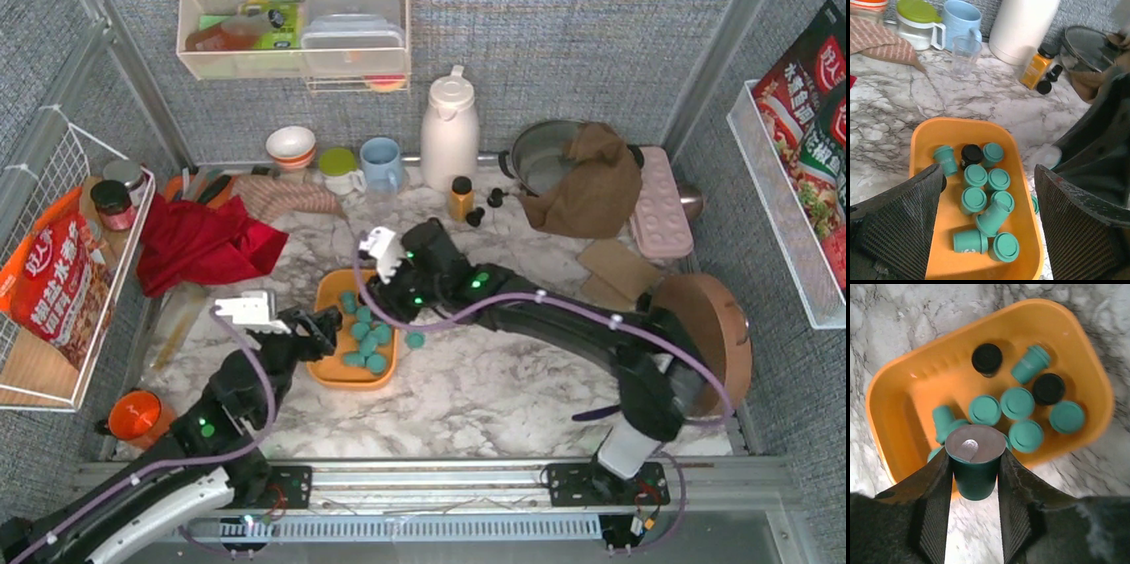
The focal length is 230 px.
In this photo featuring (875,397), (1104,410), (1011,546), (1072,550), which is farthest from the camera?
(875,397)

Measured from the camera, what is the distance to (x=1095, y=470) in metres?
0.284

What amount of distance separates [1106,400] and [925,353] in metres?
0.197

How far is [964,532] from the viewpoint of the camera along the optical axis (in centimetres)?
28.8

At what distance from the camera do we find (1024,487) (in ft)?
0.272

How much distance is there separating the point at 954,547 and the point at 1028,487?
252mm

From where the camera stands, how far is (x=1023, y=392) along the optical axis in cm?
25.3

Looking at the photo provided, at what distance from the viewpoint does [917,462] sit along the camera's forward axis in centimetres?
29.1

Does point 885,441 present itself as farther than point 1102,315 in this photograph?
No

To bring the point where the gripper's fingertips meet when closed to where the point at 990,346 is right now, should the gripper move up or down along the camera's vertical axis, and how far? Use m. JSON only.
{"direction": "up", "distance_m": 0.108}

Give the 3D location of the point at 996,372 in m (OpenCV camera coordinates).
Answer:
(0.008, -0.062, 0.276)

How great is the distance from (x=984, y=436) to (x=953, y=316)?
247 mm

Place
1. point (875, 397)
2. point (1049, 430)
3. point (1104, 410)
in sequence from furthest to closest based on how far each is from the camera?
point (1049, 430), point (875, 397), point (1104, 410)

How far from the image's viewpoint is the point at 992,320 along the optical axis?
0.245 metres

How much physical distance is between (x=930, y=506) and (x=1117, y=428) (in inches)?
10.79

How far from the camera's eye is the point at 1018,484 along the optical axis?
0.285 ft

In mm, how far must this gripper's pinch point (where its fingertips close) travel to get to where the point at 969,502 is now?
165

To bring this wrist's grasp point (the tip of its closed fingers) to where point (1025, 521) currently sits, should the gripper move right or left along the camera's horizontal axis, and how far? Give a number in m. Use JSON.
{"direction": "right", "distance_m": 0.023}

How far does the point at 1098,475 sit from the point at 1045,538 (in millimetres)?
258

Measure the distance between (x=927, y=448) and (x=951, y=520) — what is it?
9.8 cm

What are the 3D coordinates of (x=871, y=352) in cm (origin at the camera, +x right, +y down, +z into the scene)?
(-16.9, -10.2, 31.8)

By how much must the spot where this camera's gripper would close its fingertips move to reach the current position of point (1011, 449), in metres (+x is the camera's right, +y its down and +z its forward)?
(0.036, 0.009, 0.105)

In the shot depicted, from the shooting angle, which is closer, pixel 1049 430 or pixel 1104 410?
pixel 1104 410

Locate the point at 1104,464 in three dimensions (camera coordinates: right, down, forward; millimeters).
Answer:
(139, 49, 283)

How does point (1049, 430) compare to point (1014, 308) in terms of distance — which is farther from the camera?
point (1049, 430)

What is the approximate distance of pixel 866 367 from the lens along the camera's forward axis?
31.7cm

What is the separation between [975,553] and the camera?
0.935ft
